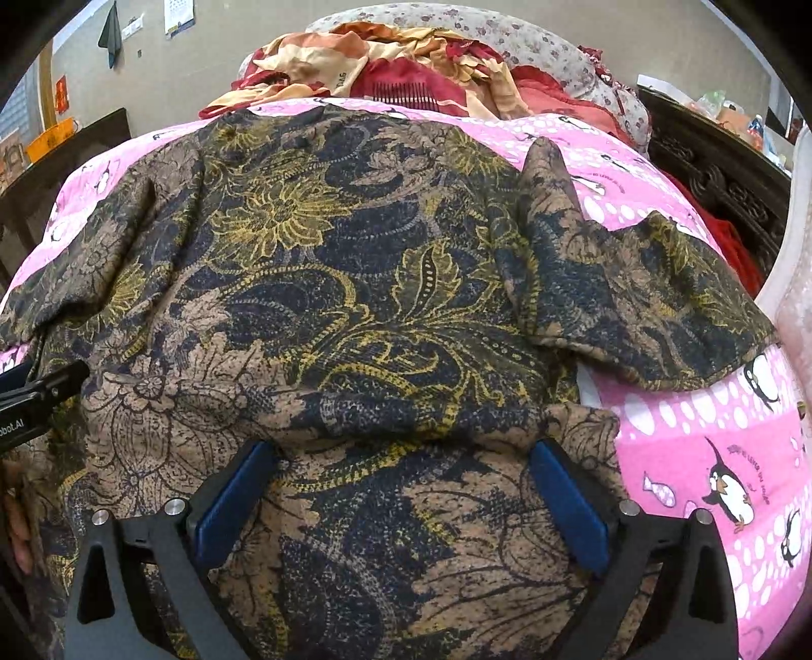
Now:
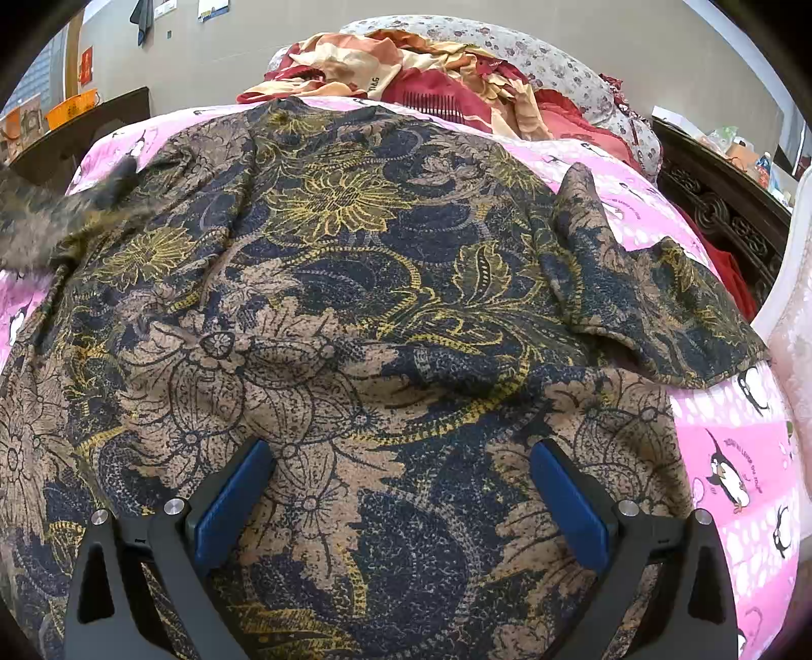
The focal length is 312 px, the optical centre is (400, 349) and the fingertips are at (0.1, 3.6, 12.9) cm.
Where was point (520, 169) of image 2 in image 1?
[482, 152]
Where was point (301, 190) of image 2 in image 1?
[242, 209]
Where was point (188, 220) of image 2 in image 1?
[142, 254]
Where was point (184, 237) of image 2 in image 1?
[138, 274]
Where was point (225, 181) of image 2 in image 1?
[174, 208]
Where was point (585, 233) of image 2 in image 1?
[545, 219]
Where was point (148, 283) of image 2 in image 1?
[107, 330]
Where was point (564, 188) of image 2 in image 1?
[525, 167]
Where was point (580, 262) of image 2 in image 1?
[538, 257]
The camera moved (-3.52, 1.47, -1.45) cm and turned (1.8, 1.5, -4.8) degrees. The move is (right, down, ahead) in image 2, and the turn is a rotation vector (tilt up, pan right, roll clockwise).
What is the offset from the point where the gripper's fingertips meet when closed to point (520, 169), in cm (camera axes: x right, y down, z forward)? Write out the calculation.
In image 1: (482, 152)
Lens distortion: too large to triangulate
Depth by eye ≈ 23.1 cm
Right of the camera ≈ 10.8 cm
Down from the camera ≈ -16.1 cm
Offset = (right, down, depth) - fingertips = (10.8, -16.1, 23.1) - (0.1, 3.6, 12.9) = (10.7, -19.7, 10.2) cm
Between the fingers? no
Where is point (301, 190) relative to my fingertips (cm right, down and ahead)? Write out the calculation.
In image 1: (242, 209)
Lens distortion: too large to triangulate
Depth by eye ≈ 20.0 cm
Right of the camera ≈ -7.3 cm
Down from the camera ≈ -11.7 cm
Offset = (right, down, depth) - fingertips = (-7.3, -11.7, 20.0) - (0.1, 3.6, 12.9) = (-7.4, -15.3, 7.1) cm
Between the fingers? no
